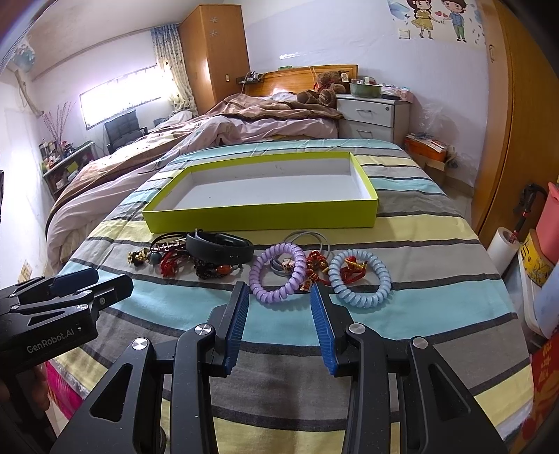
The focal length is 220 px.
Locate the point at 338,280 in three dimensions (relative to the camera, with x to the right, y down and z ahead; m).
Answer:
(0.044, 0.034, 0.151)

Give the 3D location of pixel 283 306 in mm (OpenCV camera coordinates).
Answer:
(4, 53, 154)

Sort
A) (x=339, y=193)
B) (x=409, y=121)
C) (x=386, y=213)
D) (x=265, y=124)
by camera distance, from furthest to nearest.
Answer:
(x=409, y=121) > (x=265, y=124) > (x=339, y=193) > (x=386, y=213)

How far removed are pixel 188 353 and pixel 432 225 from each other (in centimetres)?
25.7

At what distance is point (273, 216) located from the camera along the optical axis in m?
0.214

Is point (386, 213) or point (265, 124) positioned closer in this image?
point (386, 213)

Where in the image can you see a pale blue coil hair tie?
(360,279)

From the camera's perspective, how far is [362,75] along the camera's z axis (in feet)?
4.249

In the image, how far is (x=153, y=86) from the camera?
201.8 cm

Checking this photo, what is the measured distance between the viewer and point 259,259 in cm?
18.5

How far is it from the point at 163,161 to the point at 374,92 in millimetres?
1192

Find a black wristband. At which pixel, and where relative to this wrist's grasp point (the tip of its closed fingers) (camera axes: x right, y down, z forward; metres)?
[219,246], offset (-0.045, -0.027, 0.030)

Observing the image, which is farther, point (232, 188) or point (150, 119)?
point (150, 119)

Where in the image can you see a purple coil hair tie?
(277, 269)

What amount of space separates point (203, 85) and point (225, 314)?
9.320 ft

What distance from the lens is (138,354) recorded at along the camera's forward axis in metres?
0.057

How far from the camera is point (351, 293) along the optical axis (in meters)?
0.145

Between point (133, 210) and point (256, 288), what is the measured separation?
0.282m

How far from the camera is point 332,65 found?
1331 mm

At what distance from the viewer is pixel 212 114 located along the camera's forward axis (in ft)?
6.252
